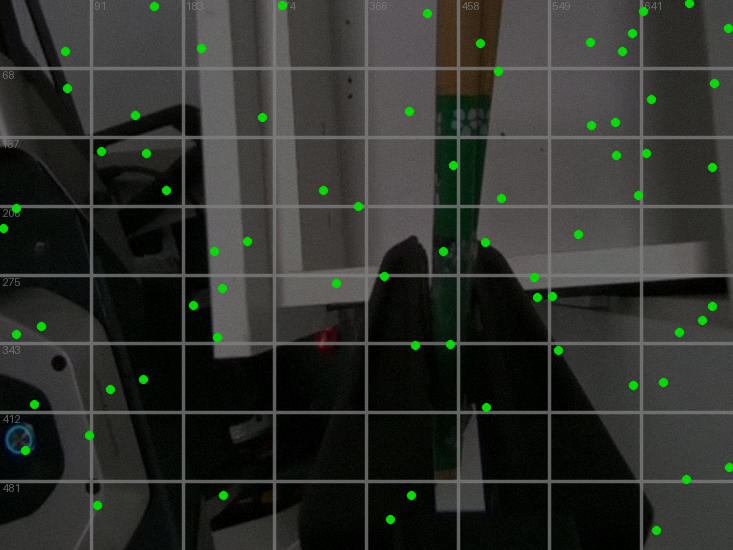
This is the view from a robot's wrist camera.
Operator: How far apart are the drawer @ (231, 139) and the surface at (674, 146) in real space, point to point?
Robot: about 28.2 centimeters
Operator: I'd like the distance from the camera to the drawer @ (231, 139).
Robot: about 27.0 centimeters
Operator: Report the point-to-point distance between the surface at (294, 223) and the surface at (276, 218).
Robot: about 1.0 centimeters
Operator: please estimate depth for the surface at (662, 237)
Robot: about 34.4 centimeters
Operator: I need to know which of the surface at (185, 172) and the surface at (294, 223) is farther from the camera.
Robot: the surface at (185, 172)
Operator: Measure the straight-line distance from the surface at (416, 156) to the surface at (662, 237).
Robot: about 18.6 centimeters
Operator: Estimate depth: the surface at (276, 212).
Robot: about 30.4 centimeters
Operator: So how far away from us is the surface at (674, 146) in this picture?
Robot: about 34.5 centimeters
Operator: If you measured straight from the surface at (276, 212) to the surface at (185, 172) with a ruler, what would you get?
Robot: about 31.9 centimeters
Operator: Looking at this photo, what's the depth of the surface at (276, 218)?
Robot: about 30.5 centimeters
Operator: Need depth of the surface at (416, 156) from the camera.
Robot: about 41.8 centimeters
